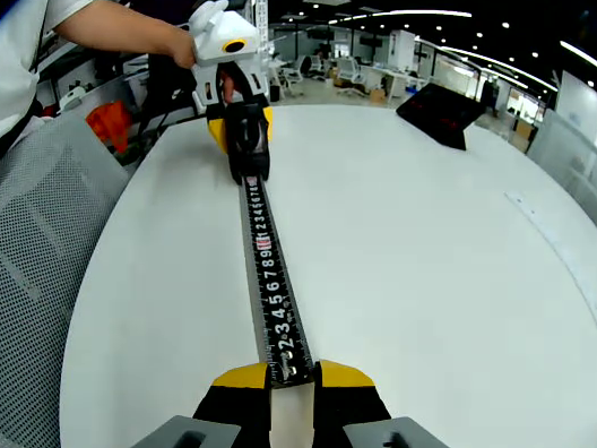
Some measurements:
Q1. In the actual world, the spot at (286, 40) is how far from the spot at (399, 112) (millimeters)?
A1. about 5156 mm

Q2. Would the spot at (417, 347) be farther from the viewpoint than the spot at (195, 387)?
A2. yes

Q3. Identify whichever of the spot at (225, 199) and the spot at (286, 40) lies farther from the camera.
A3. the spot at (286, 40)

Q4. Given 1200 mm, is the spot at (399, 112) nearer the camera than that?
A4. yes

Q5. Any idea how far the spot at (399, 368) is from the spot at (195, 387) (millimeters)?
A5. about 126 mm

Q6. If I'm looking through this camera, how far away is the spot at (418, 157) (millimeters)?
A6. about 350 mm

